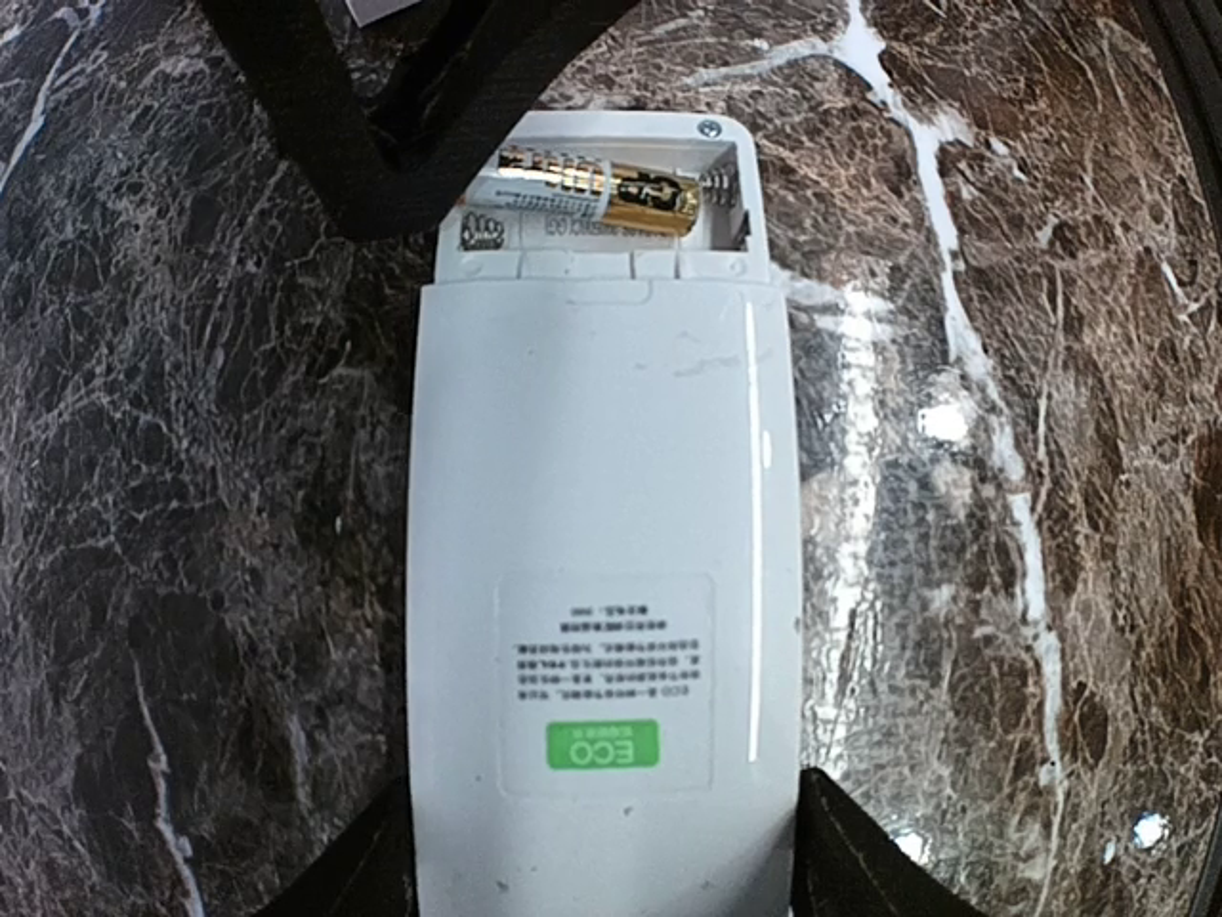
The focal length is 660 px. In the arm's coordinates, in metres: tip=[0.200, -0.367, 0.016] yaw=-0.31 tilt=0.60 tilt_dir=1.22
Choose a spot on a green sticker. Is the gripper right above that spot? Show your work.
Green sticker: pixel (579, 746)
Spot straight below the gripper: (610, 808)
Offset right in the image ≈ -0.004 m
Offset up in the image ≈ 0.015 m
Image right, in the arm's axes = (cos(yaw), sin(yaw)) = (cos(-0.31), sin(-0.31)) = (0.952, -0.305)
Image up, in the arm's axes = (-sin(yaw), cos(yaw)) = (0.305, 0.952)
Move = offset right * image right + offset up * image up = -0.004 * (0.952, -0.305) + 0.015 * (0.305, 0.952) = (0.001, 0.015) m
New position = tip + move = (0.200, -0.367) + (0.001, 0.015) = (0.201, -0.352) m
Distance to move = sqrt(0.001^2 + 0.015^2) = 0.015 m
Lined up (within 0.02 m)? 0.015 < 0.02, so yes
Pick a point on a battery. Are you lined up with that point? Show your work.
Battery: pixel (625, 195)
Spot straight below the gripper: (610, 808)
Offset right in the image ≈ 0.005 m
Offset up in the image ≈ 0.096 m
Image right, in the arm's axes = (cos(yaw), sin(yaw)) = (cos(-0.31), sin(-0.31)) = (0.952, -0.305)
Image up, in the arm's axes = (-sin(yaw), cos(yaw)) = (0.305, 0.952)
Move = offset right * image right + offset up * image up = 0.005 * (0.952, -0.305) + 0.096 * (0.305, 0.952) = (0.034, 0.090) m
New position = tip + move = (0.200, -0.367) + (0.034, 0.090) = (0.234, -0.277) m
Distance to move = sqrt(0.034^2 + 0.090^2) = 0.096 m
Lined up (within 0.02 m)? 0.096 >= 0.02, so no
